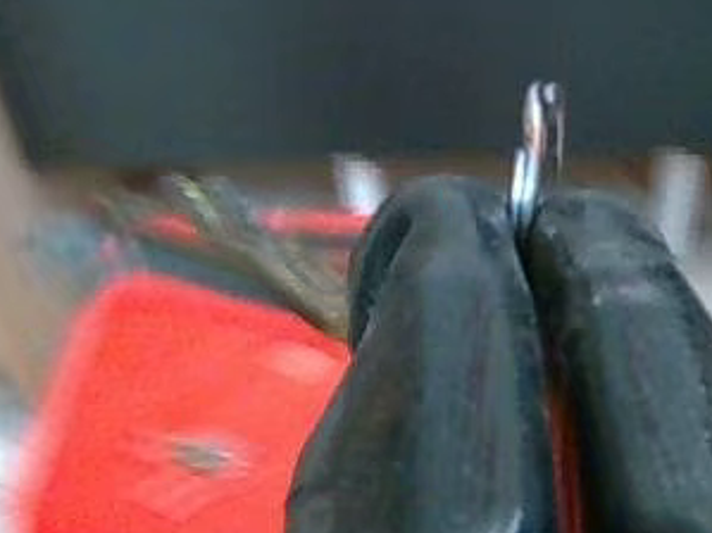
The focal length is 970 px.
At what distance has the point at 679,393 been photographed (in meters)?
0.06

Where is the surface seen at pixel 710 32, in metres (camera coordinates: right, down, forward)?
(0.360, -0.240, 0.938)

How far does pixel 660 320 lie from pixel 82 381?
48.8 centimetres

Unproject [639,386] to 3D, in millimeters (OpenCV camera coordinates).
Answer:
(19, 8, 61)

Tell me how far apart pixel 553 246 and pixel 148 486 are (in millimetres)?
411

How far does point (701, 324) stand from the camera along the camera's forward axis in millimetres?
66

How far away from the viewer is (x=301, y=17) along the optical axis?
97.0 centimetres

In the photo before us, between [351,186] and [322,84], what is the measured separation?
0.723 feet

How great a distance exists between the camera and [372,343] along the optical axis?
0.07 meters

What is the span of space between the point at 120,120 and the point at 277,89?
0.581ft

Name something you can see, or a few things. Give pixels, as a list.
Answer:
- silver key ring [541, 148]

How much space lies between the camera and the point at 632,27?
0.94 metres

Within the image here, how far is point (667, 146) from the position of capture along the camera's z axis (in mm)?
1029

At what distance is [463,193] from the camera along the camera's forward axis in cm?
8.6

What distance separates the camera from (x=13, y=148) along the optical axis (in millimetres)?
1083
